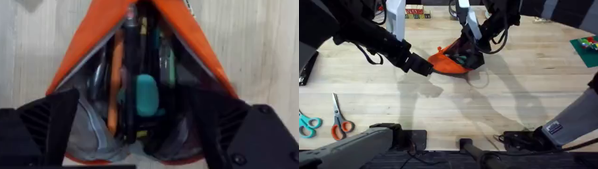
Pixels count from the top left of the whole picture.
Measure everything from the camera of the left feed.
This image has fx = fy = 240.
<question>Camera distance of the spot at (297, 54)? Round it.</question>
<answer>0.28 meters.</answer>
<question>what depth is the spot at (30, 84) at
Round it.</question>
<answer>Somewhere near 0.27 meters.</answer>
<question>distance the spot at (30, 84) and the spot at (8, 57)
Round it.</question>
<answer>Around 0.04 meters, point to point.</answer>
<question>camera to the spot at (45, 88) distance pls
Round it.</question>
<answer>The depth is 0.27 meters.</answer>
